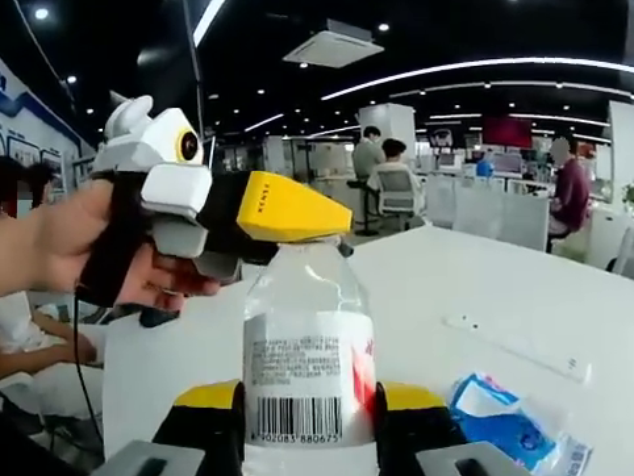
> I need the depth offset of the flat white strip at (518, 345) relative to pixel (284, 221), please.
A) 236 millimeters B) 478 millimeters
A
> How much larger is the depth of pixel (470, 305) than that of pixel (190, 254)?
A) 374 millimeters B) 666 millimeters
A
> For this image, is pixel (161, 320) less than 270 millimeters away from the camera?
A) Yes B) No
B
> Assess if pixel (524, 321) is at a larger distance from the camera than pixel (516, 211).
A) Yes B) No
B
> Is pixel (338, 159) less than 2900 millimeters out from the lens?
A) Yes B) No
B
